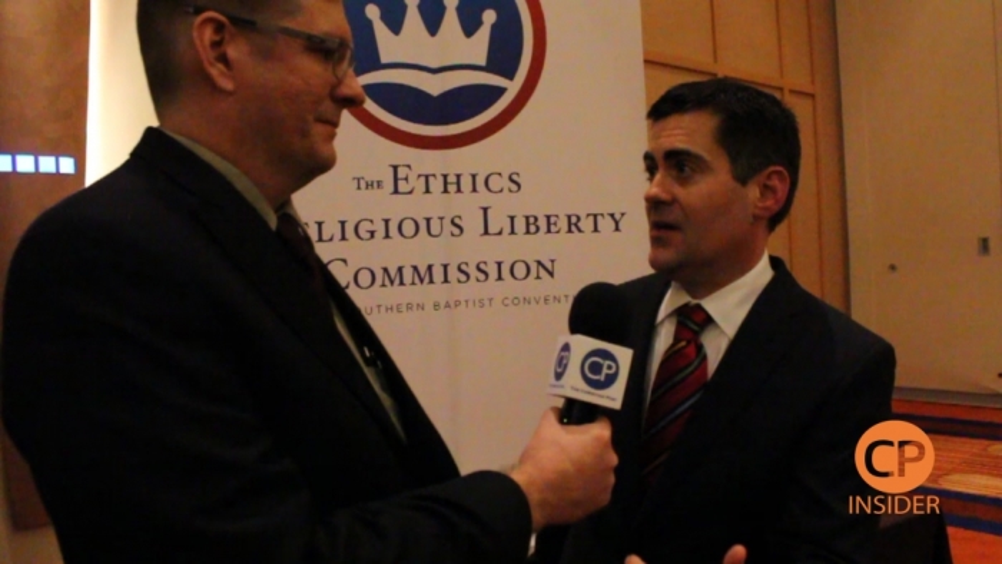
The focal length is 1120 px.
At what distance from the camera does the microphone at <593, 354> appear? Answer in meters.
It's about 1.06 m away.
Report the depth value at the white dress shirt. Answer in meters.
Around 1.41 m.
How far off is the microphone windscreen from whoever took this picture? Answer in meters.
I'd say 1.20 m.
